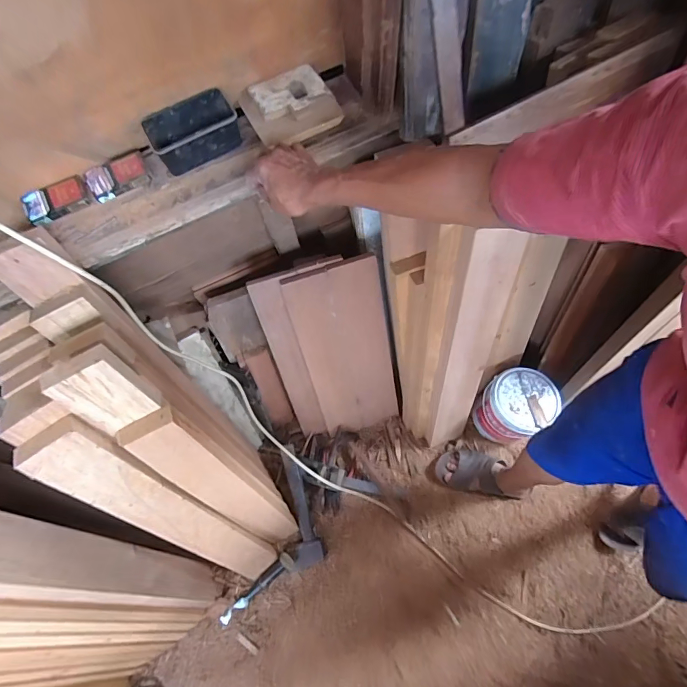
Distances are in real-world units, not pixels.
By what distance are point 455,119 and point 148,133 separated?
0.488m

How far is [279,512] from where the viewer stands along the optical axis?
106.1 cm

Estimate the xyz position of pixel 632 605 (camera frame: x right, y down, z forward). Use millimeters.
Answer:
(793, 720, 1120)

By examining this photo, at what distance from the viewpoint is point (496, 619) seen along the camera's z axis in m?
1.118

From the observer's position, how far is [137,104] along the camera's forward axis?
637 mm

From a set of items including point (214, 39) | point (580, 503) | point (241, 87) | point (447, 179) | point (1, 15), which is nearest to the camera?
point (447, 179)

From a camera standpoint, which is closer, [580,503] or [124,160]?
[124,160]

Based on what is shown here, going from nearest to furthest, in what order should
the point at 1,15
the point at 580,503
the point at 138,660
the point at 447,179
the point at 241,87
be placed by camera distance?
the point at 447,179 → the point at 1,15 → the point at 241,87 → the point at 138,660 → the point at 580,503

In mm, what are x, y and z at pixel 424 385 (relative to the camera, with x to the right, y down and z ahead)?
(205, 106, 1034)

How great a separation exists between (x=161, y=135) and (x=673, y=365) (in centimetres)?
83.3

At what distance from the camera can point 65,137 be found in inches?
24.37

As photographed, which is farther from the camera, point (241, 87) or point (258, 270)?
point (258, 270)

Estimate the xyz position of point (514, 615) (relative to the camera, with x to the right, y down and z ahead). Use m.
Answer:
(0.472, 0.748, 1.123)

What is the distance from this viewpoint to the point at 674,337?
554mm

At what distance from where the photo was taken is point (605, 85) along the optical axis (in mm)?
665

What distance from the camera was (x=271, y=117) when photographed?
0.686m

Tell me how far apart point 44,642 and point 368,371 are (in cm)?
88.0

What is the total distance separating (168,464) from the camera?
0.718 meters

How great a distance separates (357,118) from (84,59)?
1.378ft

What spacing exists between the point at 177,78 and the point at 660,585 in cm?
120.5

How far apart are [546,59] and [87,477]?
106.7 centimetres

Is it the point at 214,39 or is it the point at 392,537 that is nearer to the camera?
the point at 214,39

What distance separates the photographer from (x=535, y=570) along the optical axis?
3.762ft
